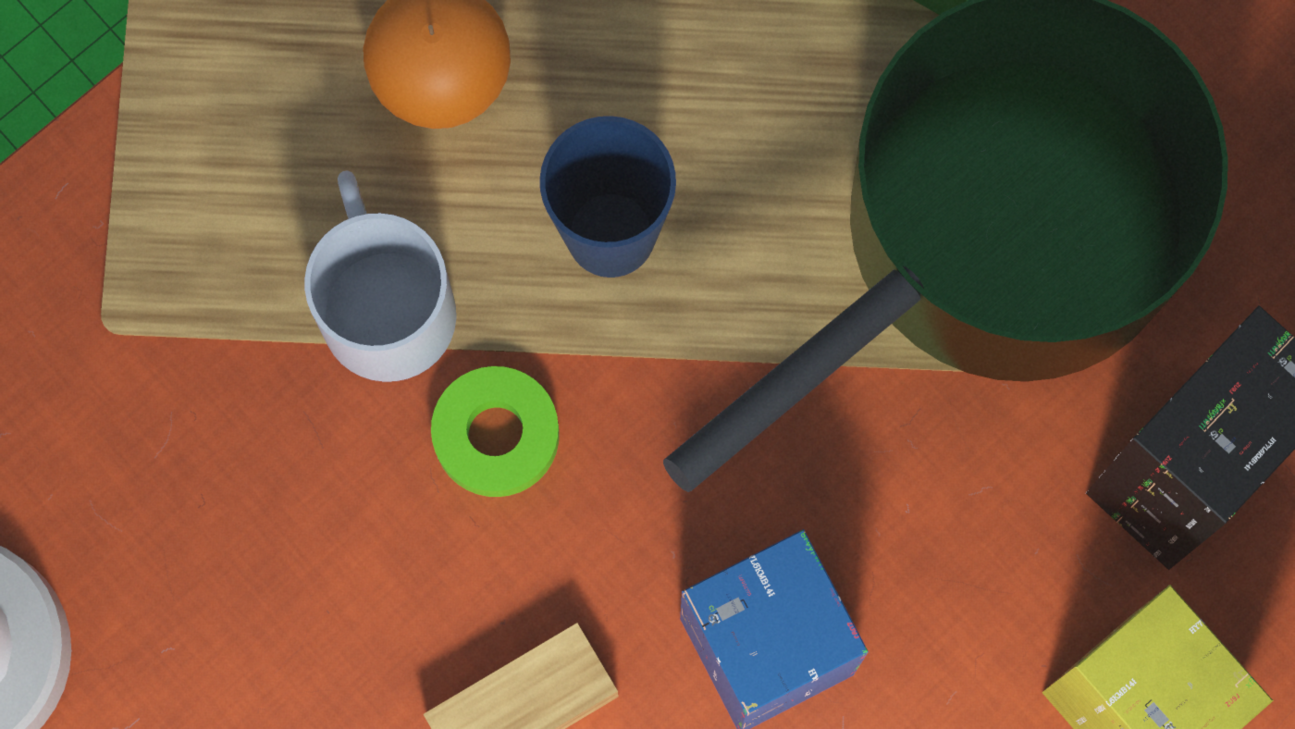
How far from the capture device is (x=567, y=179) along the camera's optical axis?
161.0 centimetres

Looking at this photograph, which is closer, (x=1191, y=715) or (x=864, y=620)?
(x=1191, y=715)

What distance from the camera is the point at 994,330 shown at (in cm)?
153.3

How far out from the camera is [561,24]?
5.549ft

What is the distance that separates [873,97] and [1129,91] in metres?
0.183

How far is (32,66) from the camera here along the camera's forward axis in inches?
95.79

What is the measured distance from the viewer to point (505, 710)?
1576 millimetres

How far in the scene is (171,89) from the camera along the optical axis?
1.683 metres

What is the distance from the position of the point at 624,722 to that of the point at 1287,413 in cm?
40.6

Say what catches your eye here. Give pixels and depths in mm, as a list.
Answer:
- cup (608, 192): 1663 mm

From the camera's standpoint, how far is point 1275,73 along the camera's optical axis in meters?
1.686

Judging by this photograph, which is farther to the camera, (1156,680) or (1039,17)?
(1039,17)

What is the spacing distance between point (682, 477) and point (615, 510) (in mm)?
146

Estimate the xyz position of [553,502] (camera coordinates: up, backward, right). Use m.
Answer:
(-0.079, -1.633, -0.053)

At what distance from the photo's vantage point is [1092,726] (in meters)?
1.552

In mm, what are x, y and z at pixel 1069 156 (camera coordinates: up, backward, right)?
(121, -1669, 245)

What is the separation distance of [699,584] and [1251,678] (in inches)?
11.36
